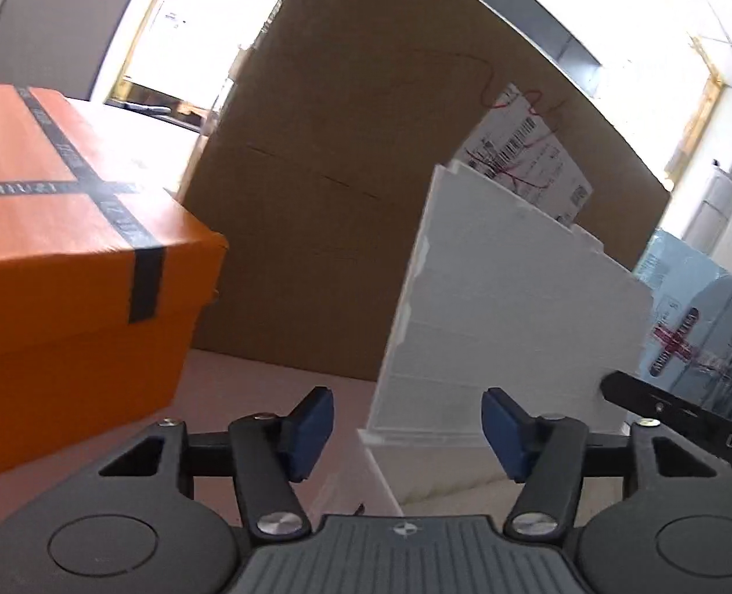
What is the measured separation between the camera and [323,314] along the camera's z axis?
297 millimetres

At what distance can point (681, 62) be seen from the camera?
2336mm

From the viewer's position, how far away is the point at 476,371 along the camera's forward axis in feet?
0.542

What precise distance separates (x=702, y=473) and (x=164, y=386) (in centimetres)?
23.0

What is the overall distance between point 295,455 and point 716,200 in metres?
2.807

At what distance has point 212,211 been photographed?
232 mm

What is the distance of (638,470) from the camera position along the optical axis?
2.62 inches

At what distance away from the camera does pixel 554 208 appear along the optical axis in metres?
0.311

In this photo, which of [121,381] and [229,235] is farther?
[229,235]

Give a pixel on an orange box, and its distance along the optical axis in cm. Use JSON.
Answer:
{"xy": [51, 258], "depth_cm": 11.6}

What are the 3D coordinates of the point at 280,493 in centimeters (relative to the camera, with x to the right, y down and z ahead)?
(-1.6, 3.5, 7.0)

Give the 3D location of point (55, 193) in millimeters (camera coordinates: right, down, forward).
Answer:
(-136, -44, 149)

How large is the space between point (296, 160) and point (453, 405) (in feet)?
0.512

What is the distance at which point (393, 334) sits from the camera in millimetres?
147

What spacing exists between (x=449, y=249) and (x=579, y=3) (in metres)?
3.621

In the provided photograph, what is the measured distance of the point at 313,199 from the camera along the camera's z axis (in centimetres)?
24.9

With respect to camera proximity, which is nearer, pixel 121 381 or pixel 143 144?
pixel 121 381

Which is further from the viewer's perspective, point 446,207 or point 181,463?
point 446,207
